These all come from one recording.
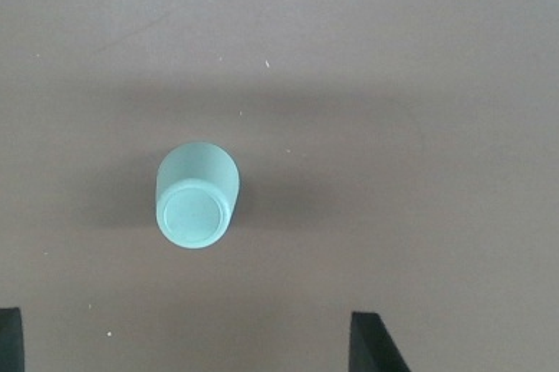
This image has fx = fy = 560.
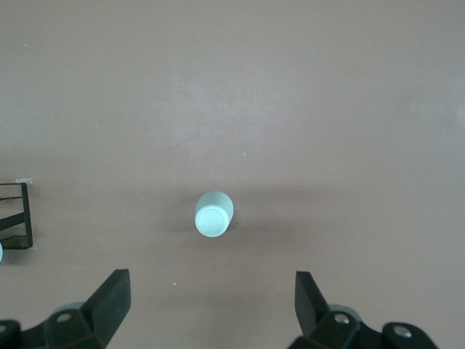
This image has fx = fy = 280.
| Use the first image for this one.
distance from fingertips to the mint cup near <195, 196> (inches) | 10.0 |
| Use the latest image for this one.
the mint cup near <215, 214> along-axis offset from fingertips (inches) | 11.8 |
